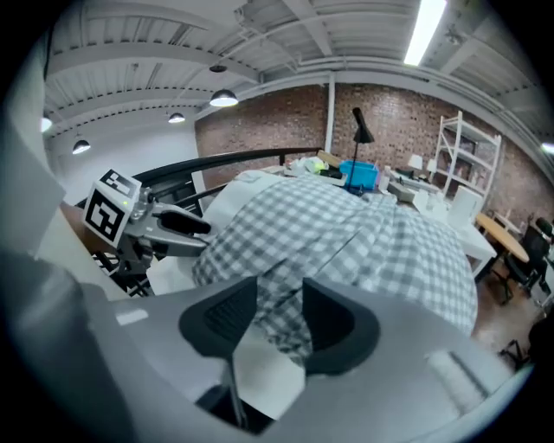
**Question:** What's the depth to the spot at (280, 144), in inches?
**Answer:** around 120.1 in

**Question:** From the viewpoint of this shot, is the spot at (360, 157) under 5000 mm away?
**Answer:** yes

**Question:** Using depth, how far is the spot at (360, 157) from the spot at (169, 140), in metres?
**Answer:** around 6.457 m

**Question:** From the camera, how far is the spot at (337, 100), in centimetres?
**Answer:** around 194.4 cm

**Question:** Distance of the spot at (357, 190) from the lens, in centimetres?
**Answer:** around 78.0 cm

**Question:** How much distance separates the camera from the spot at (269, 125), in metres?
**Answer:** around 2.952 m

